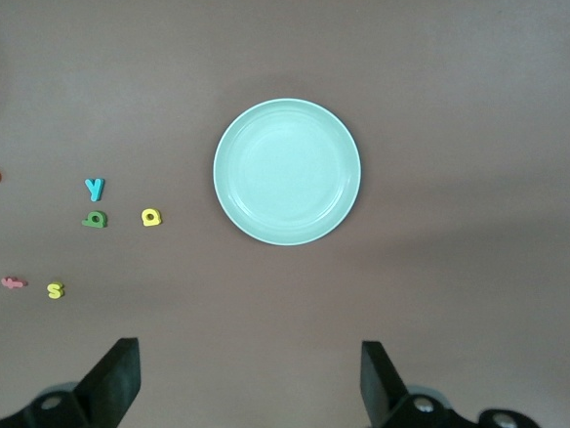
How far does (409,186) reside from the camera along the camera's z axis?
1.746 feet

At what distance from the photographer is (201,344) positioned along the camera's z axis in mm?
600

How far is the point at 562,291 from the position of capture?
1.841 ft

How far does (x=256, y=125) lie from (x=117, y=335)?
0.400 m

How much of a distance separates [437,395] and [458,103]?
0.451 metres

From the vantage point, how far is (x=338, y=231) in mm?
550

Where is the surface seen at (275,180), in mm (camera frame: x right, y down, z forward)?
(-13, -47, 532)

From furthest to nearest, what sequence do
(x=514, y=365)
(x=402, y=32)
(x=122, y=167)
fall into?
(x=514, y=365)
(x=122, y=167)
(x=402, y=32)

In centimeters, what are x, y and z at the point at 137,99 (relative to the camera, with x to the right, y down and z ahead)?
(-20.4, -15.8, 51.4)

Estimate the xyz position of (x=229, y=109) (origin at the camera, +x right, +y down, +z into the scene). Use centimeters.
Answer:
(-7.6, -14.2, 51.5)

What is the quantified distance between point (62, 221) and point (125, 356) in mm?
508

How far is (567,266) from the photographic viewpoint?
55.2 cm

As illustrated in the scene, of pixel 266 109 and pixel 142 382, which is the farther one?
pixel 142 382

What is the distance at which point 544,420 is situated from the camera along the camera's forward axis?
61.1cm

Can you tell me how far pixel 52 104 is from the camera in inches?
20.43

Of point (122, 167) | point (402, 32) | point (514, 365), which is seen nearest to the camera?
point (402, 32)

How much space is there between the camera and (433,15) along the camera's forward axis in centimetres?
48.1

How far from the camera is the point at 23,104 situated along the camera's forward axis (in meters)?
0.520

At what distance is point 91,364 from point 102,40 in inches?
19.74

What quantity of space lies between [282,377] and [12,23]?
0.644m

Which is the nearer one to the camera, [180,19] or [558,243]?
[180,19]

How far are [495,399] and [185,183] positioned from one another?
1.939ft
